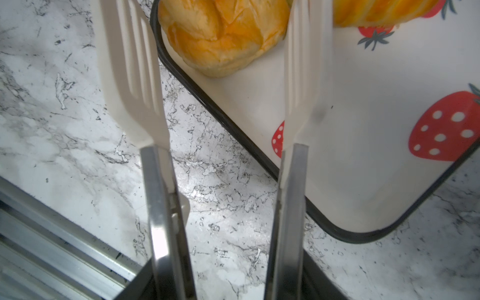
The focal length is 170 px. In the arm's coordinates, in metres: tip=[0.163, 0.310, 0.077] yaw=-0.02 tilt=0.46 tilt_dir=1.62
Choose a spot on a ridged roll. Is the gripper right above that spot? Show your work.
Ridged roll: pixel (223, 38)
Going straight down, the gripper lands at: (242, 202)
Offset right in the image ~ -0.013 m
Offset up in the image ~ 0.115 m
Image right, in the arm's axes = (cos(yaw), sin(yaw)) = (cos(-0.02), sin(-0.02)) = (1.000, -0.020)
Image up, in the arm's axes = (-sin(yaw), cos(yaw)) = (0.020, 1.000)
Move = offset right * image right + offset up * image up = -0.013 * (1.000, -0.020) + 0.115 * (0.020, 1.000) = (-0.011, 0.115) m
Goal = tip + move = (0.163, 0.310) + (-0.011, 0.115) = (0.152, 0.425) m
Length of the move = sqrt((-0.011)**2 + 0.115**2) = 0.116 m
Lined up (within 0.02 m)? 0.116 >= 0.02, so no
